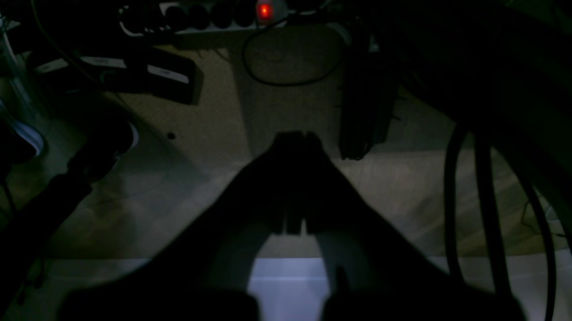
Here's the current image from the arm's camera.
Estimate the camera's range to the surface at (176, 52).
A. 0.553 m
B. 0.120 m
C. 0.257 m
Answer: A
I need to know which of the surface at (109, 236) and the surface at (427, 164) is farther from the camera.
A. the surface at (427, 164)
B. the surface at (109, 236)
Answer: B
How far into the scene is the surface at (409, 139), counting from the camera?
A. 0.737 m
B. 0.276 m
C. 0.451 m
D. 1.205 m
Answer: A
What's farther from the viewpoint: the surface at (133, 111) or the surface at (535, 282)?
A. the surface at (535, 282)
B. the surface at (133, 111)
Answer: A
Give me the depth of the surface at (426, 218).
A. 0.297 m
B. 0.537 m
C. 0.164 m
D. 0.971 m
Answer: D
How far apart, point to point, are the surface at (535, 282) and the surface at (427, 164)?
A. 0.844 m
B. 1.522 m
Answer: A
